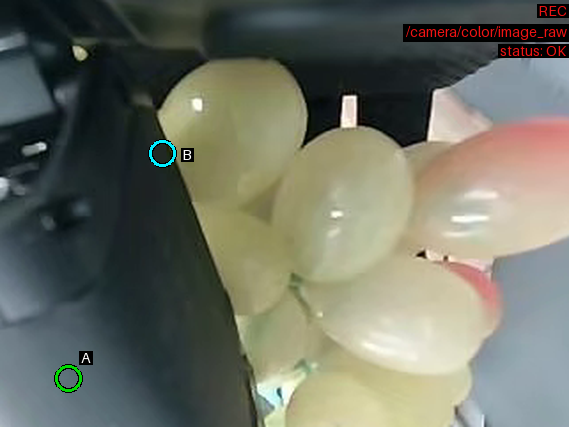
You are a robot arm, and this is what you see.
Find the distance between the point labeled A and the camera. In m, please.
0.06

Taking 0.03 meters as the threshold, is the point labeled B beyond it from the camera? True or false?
true

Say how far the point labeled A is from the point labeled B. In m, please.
0.03

